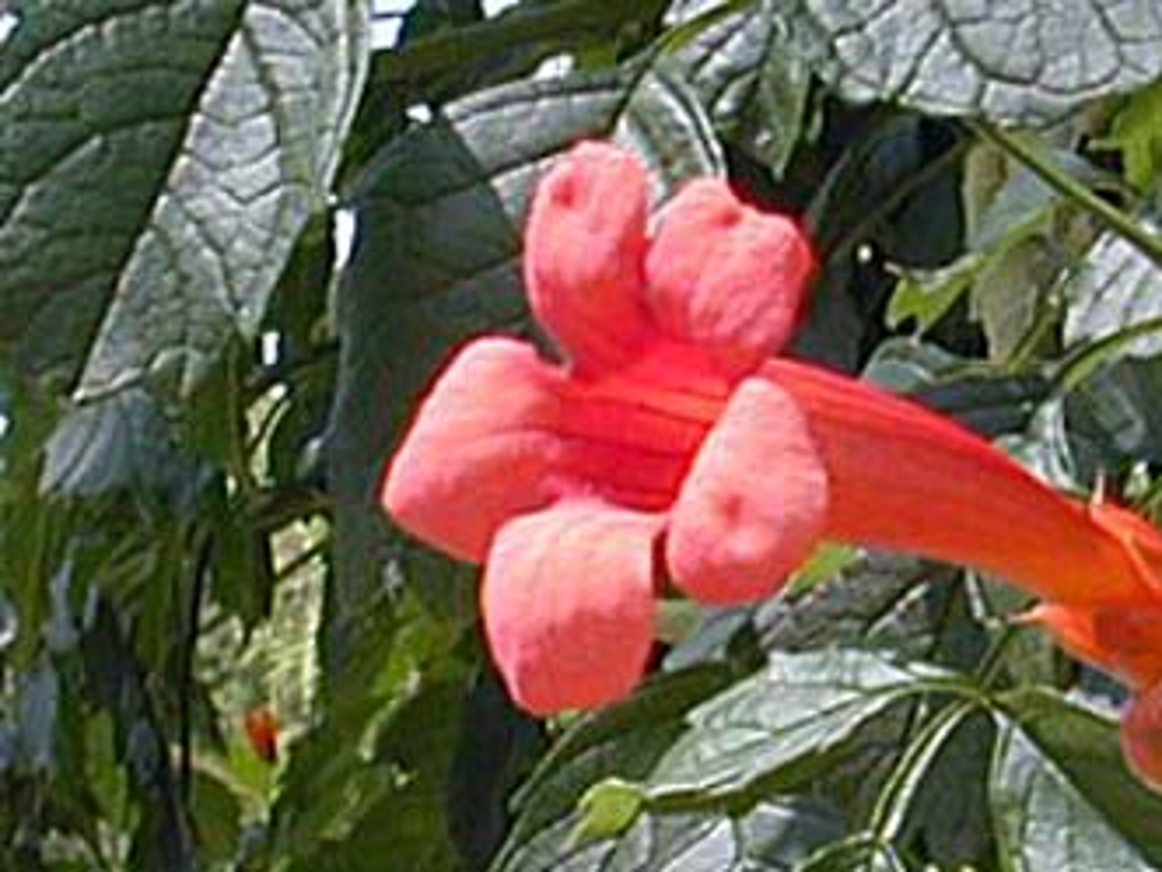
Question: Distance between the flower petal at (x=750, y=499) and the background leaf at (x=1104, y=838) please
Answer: 10.1 cm

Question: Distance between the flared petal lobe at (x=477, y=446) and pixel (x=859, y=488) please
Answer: 3.1 cm

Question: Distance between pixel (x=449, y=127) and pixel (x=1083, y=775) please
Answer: 8.5 cm

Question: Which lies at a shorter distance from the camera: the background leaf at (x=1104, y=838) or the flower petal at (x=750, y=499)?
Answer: the flower petal

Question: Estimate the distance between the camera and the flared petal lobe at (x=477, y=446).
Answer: 43.3 cm

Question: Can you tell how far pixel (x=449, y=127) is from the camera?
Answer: 51.7 cm

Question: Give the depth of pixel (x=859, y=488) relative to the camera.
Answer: 44.1 cm

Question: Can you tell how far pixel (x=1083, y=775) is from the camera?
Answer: 49.3 cm

